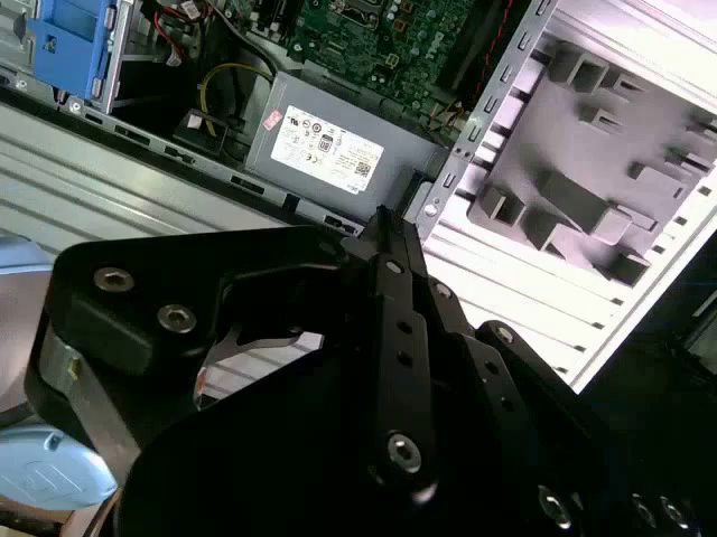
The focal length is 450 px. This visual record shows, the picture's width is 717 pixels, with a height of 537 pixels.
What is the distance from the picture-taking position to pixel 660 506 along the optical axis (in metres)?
0.08

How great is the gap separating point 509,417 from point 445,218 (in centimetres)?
44.9

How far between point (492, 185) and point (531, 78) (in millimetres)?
108

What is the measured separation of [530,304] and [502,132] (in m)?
0.23

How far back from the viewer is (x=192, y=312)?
7.9 centimetres

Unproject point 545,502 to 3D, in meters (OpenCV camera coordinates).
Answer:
(0.029, 0.036, 0.067)

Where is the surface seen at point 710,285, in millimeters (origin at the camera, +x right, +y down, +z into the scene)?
(1114, 66, 1381)

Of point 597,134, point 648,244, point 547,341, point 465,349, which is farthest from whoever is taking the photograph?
point 547,341

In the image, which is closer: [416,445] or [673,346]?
[416,445]

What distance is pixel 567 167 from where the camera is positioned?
0.46m

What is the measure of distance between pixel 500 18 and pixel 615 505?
1.188 ft

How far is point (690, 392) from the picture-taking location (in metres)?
1.57

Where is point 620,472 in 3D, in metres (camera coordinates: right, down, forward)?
(0.052, 0.041, 0.087)

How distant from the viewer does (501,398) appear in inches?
3.46

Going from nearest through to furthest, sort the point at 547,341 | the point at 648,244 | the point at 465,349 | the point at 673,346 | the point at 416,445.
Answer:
the point at 416,445
the point at 465,349
the point at 648,244
the point at 547,341
the point at 673,346

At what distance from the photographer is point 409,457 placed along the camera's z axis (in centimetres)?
6.7

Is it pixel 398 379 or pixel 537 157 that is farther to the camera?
pixel 537 157

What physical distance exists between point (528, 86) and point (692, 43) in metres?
0.16

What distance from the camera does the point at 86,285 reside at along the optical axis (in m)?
0.07

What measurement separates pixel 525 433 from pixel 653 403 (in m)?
1.90

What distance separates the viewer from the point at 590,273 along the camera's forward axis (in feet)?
1.77

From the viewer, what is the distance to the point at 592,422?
101mm

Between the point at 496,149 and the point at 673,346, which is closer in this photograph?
the point at 496,149
